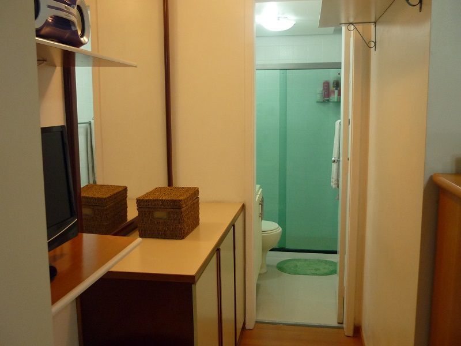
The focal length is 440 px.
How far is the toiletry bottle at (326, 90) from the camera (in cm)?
468.1
